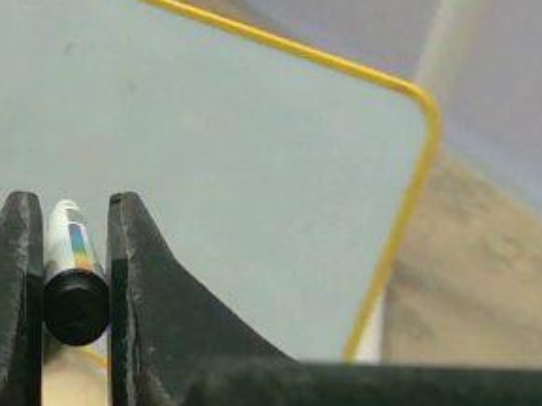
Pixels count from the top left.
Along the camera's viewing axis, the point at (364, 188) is 49.5 cm out.
